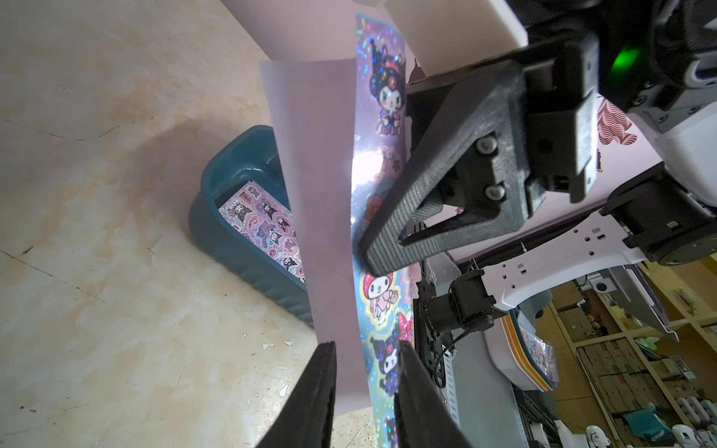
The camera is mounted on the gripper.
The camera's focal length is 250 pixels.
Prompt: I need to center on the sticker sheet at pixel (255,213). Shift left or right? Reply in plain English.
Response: My answer: left.

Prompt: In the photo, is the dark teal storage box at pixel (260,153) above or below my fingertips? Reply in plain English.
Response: The dark teal storage box at pixel (260,153) appears above the fingertips in the photo.

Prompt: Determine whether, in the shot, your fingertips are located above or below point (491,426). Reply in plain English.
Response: In the shot, the fingertips are above point (491,426).

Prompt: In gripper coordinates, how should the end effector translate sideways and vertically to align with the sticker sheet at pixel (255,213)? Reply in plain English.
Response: Move the gripper 0.124 m to the left and 0.043 m down.

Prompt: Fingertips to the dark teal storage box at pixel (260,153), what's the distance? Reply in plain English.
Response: I'd put it at 0.285 m.

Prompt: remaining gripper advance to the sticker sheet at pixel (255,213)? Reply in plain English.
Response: I'd say 0.201 m.

